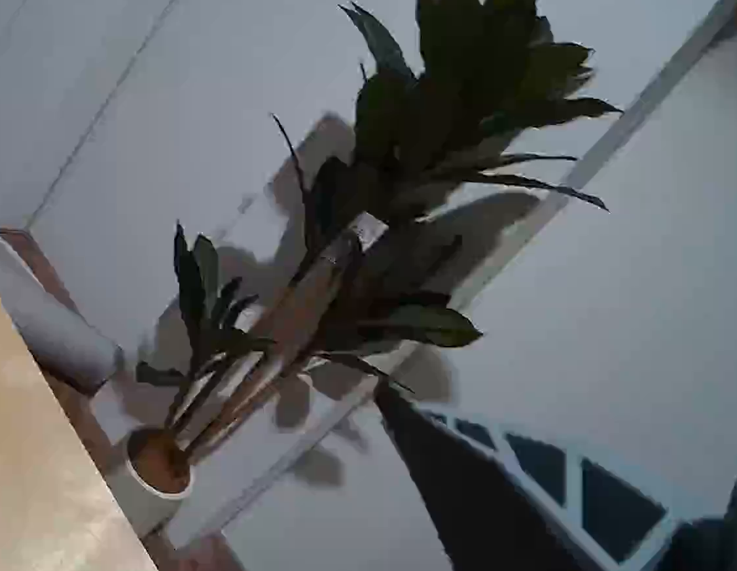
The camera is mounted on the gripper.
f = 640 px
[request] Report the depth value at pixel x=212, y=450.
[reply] Somewhere near 1.62 metres.
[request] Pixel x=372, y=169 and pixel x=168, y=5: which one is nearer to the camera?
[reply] Looks like pixel x=372, y=169.
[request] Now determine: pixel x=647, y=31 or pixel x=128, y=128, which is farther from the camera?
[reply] Looks like pixel x=128, y=128.
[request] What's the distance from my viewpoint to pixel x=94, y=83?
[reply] Around 1.91 metres.
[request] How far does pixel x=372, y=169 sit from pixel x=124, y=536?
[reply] ~0.77 metres
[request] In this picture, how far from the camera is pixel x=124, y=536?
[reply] Pixel x=124, y=536 sits about 0.65 metres away.
